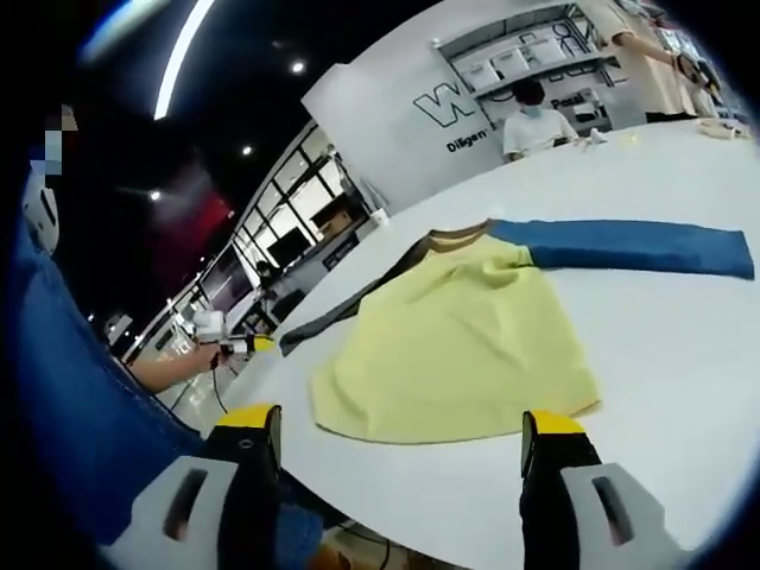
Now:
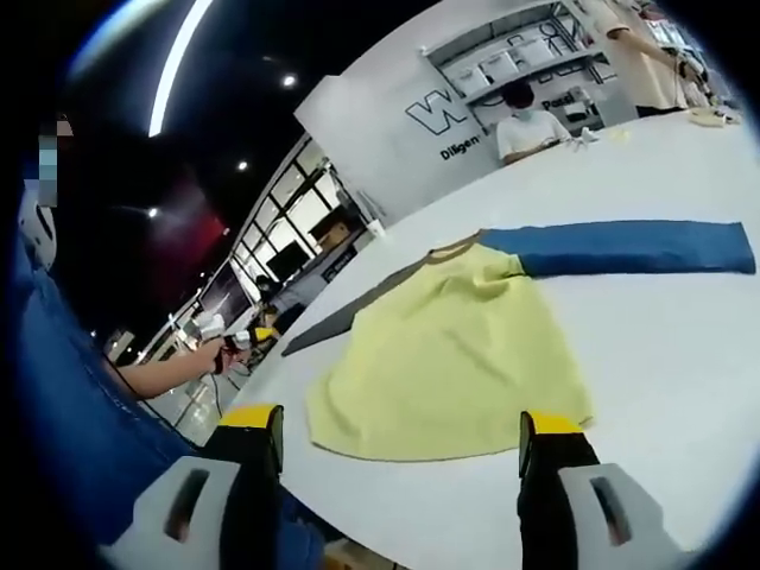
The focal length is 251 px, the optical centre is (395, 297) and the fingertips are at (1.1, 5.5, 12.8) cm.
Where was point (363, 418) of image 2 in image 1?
[370, 401]
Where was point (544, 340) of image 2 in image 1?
[552, 327]
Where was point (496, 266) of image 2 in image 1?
[506, 256]
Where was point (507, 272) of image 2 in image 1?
[517, 262]
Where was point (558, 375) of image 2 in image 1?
[565, 360]
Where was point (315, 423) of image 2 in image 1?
[320, 405]
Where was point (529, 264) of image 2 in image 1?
[537, 255]
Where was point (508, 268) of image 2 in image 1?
[518, 259]
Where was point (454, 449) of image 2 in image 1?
[461, 431]
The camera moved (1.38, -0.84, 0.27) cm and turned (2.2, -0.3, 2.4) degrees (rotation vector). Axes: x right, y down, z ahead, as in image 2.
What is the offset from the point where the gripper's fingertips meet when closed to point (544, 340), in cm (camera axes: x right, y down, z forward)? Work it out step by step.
In image 1: (552, 327)
Lens distortion: too large to triangulate
Depth ≈ 19.1 cm
Right of the camera ≈ 13.1 cm
Down from the camera ≈ 3.8 cm
From the fingertips = (right, down, depth) - fingertips = (13.1, 3.8, 19.1) - (1.1, 5.5, 12.8) = (12.0, -1.7, 6.3) cm
If I closed now, would that point be between the fingertips? no
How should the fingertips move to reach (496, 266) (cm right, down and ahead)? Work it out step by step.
In image 1: (506, 256)
Lens distortion: small
With the camera's turn undone = (506, 256) rotated by (-2.2, 0.3, -2.4) degrees = (505, 261)
Parallax in x = 505 - 496 = 9 px, too small to triangulate
Depth ≈ 29.2 cm
Right of the camera ≈ 12.6 cm
Down from the camera ≈ -3.8 cm
From the fingertips = (right, down, depth) - fingertips = (12.6, -3.8, 29.2) - (1.1, 5.5, 12.8) = (11.5, -9.3, 16.4) cm
If I closed now, would that point be between the fingertips? no
